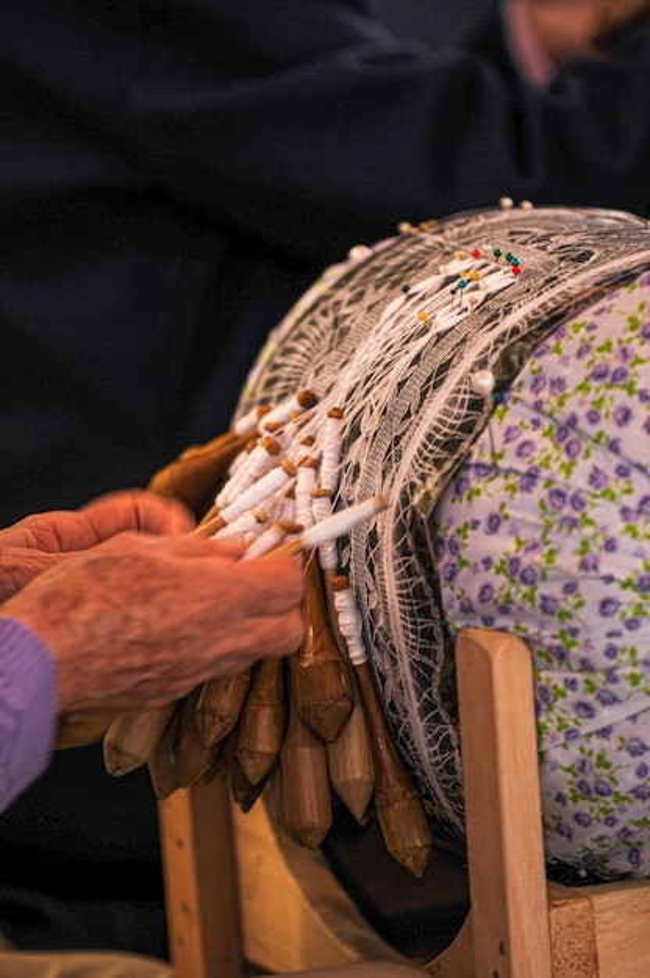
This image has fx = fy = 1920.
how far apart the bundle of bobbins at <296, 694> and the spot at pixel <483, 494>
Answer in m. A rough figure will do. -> Around 0.13 metres.
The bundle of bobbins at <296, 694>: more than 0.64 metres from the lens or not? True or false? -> True.
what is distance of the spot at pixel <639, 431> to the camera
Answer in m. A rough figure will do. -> Around 0.74 metres.
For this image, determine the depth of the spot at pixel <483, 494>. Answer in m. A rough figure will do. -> Around 0.77 metres.
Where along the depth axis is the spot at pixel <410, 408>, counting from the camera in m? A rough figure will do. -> Around 0.81 metres.
